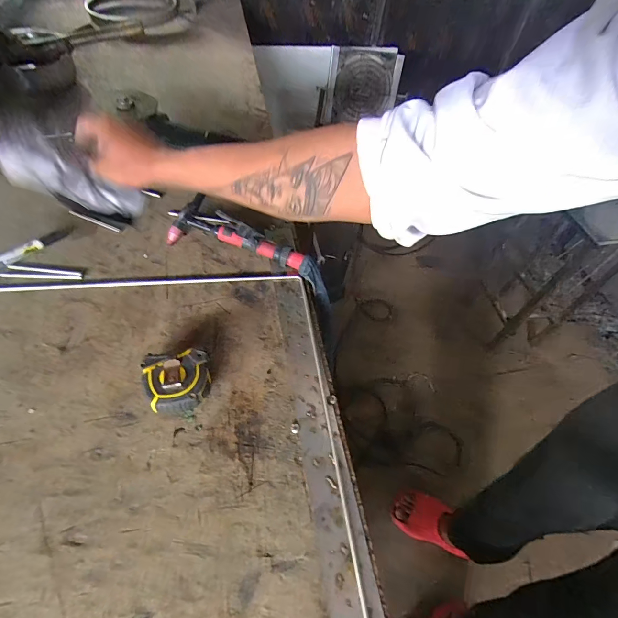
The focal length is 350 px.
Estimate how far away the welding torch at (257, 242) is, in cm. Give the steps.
Edge pixels: (168, 213), (319, 270)
True size ≈ 24.1 cm
Apparent size = √((319 − 168)² + (270 − 213)²) = 161 px
Distance = focal length × true size ÷ apparent size = 350 × 24.1 ÷ 161 = 52.4 cm
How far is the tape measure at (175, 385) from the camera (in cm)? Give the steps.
Edge pixels: (142, 381), (211, 381)
True size ≈ 7.8 cm
Apparent size = 211 − 142 = 69 px
Distance = focal length × true size ÷ apparent size = 350 × 7.8 ÷ 69 = 39.6 cm
